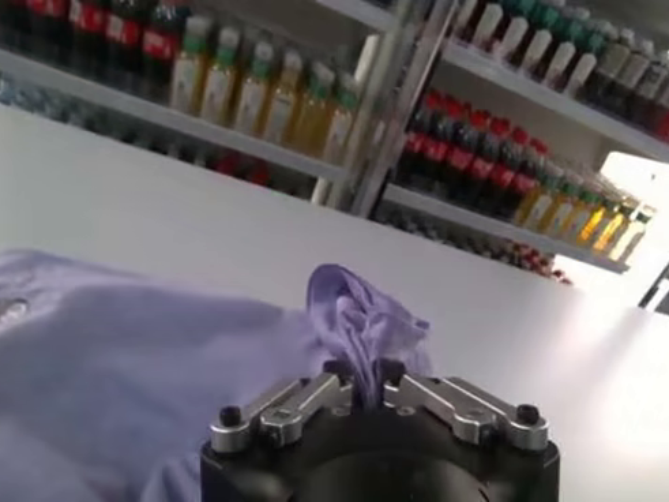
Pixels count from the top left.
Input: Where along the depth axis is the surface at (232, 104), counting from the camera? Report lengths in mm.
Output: 1039 mm.
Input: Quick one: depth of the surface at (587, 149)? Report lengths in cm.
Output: 161.4 cm.
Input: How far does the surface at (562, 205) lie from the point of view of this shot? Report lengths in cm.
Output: 126.7 cm.
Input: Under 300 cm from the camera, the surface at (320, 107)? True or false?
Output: True.
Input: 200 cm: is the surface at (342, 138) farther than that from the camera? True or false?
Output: False.
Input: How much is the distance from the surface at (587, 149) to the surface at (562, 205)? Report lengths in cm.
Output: 49.9 cm.
